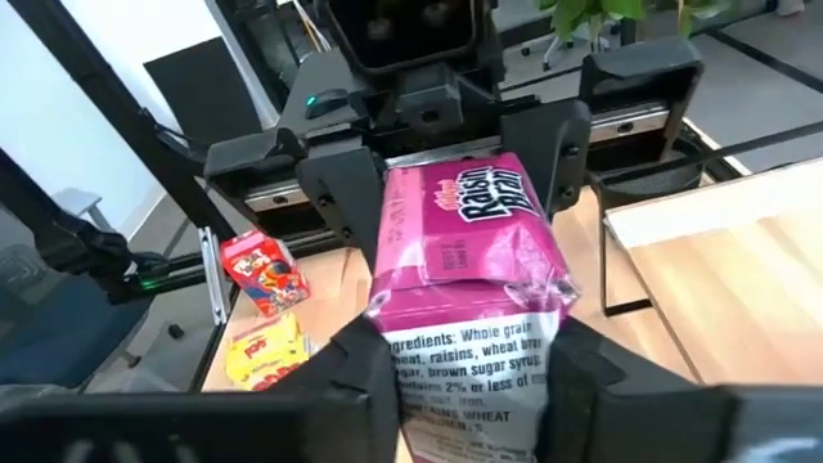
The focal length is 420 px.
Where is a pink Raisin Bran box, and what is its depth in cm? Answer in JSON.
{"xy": [476, 293], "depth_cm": 8.1}
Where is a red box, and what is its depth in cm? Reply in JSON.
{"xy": [255, 256], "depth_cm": 56.2}
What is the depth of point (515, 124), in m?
0.142
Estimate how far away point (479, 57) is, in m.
0.155
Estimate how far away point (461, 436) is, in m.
0.082
